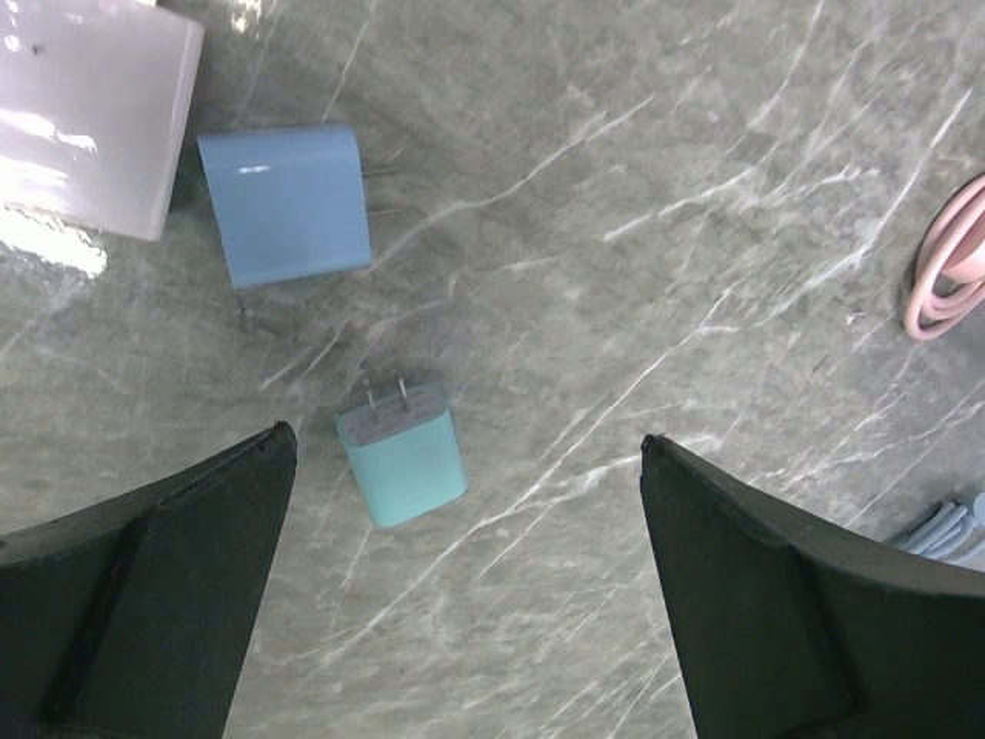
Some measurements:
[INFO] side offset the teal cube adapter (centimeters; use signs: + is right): -3
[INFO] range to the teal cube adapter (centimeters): 22
